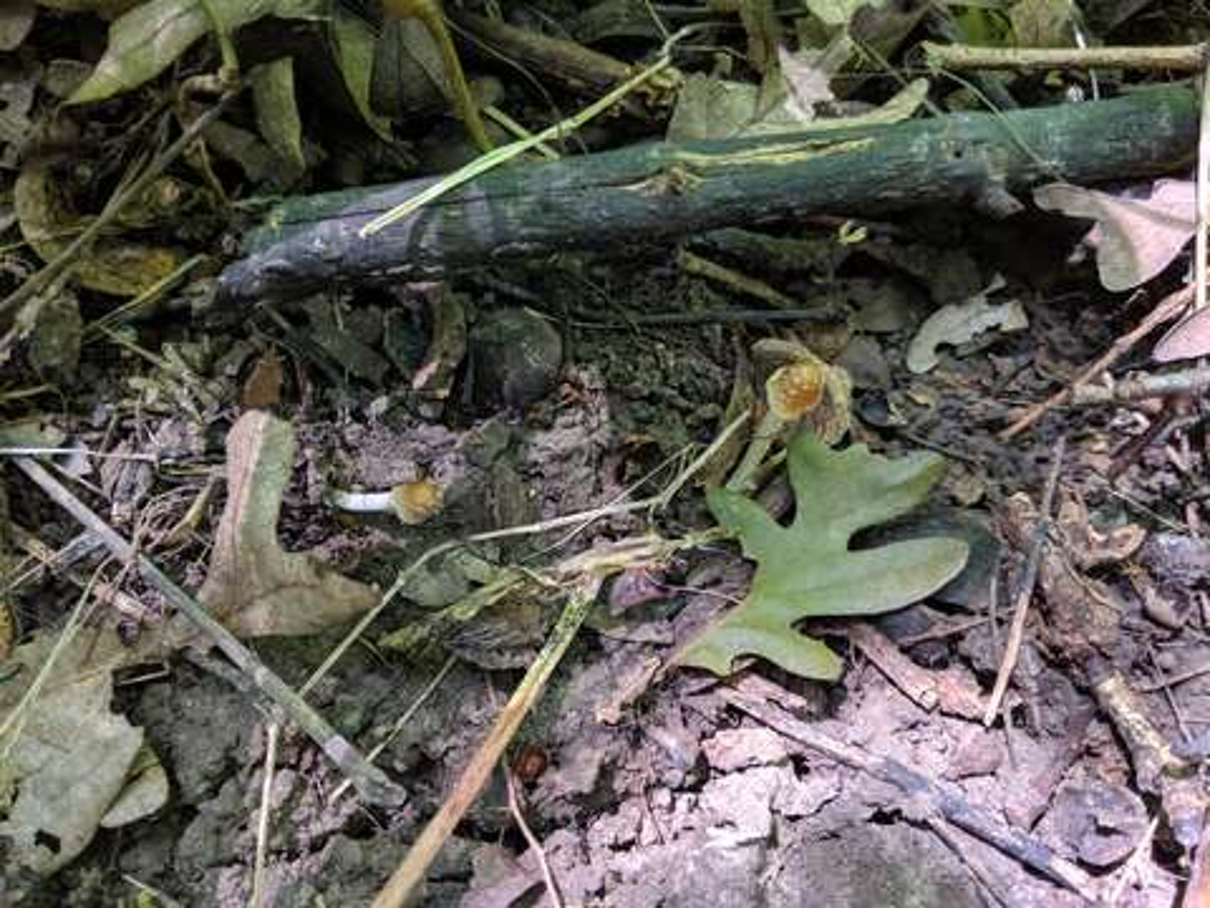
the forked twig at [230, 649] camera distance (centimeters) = 51.3
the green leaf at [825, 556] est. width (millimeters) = 57
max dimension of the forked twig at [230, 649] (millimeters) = 138
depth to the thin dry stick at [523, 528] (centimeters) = 53.9
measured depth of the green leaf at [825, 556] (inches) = 21.0
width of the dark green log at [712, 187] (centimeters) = 2.5
